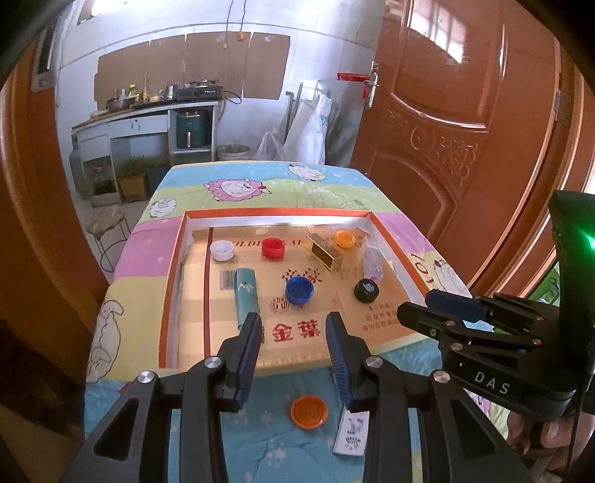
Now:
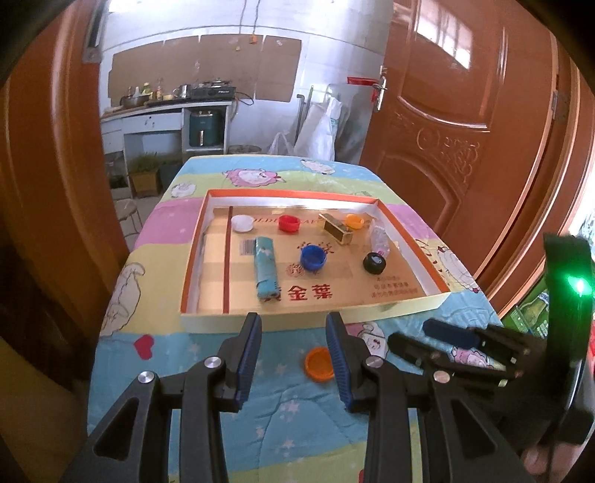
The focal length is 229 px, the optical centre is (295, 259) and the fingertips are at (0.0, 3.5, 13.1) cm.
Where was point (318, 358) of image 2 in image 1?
[304, 406]
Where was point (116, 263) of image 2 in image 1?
[93, 298]
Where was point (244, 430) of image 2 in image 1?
[234, 476]
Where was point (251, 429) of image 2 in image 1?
[240, 475]
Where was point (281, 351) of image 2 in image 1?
[266, 398]
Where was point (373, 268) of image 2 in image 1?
[364, 297]
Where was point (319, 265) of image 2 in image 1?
[305, 299]
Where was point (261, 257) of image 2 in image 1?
[242, 293]
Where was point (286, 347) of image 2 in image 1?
[271, 394]
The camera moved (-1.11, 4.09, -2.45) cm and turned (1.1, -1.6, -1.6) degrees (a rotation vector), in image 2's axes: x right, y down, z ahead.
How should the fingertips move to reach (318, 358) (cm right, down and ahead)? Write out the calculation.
Match in image 1: (304, 406)
Lens distortion: too large to triangulate
Depth by eye ≈ 18.4 cm
Right of the camera ≈ 1.9 cm
Down from the camera ≈ 8.6 cm
From the fingertips = (right, down, depth) - fingertips = (1.9, 8.6, 18.4) - (0.0, 3.5, 13.1) = (1.9, 5.1, 5.3) cm
Would closing now pinch that exact spot? no
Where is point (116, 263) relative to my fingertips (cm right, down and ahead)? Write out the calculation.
Match in image 1: (93, 298)
Lens distortion: too large to triangulate
Depth by eye ≈ 21.3 cm
Right of the camera ≈ -21.5 cm
Down from the camera ≈ 0.4 cm
From the fingertips = (right, down, depth) - fingertips = (-21.5, 0.4, 21.3) - (0.0, 3.5, 13.1) = (-21.5, -3.1, 8.2) cm
Would closing now pinch that exact spot? no
